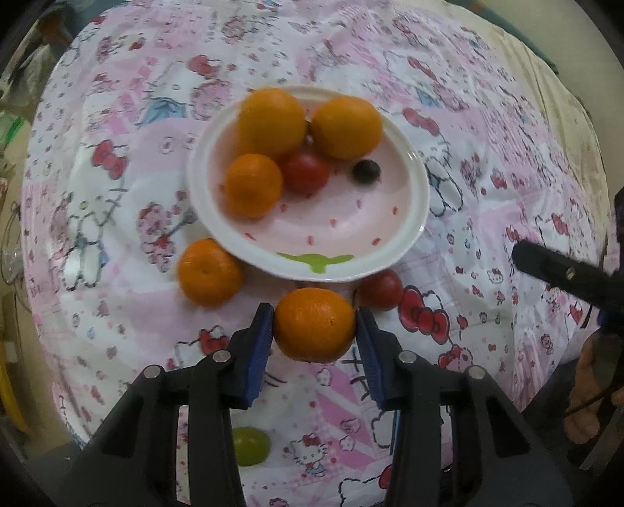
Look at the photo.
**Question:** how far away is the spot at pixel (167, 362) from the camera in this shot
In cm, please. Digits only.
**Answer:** 12.8

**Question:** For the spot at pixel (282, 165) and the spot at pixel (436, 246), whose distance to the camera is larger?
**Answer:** spot at pixel (436, 246)

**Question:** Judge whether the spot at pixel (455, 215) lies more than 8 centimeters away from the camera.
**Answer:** yes

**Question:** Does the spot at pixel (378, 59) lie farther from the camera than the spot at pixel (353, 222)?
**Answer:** yes

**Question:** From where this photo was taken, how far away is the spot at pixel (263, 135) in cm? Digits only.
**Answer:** 15.2

